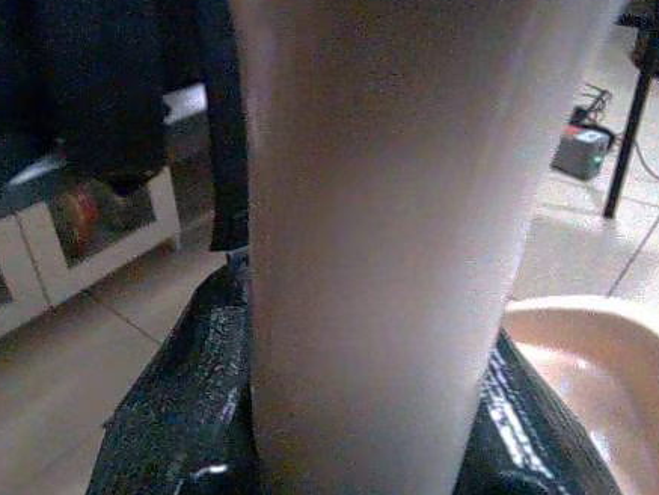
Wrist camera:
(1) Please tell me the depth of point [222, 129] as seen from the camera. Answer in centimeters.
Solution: about 29.3 centimeters
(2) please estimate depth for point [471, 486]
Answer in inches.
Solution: about 2.3 inches
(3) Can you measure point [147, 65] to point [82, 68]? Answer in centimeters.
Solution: about 2.5 centimeters
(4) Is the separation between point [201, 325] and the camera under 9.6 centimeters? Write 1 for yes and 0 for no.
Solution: 1
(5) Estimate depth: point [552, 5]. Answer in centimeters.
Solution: about 4.8 centimeters
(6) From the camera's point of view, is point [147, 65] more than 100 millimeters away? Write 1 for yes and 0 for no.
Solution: 1
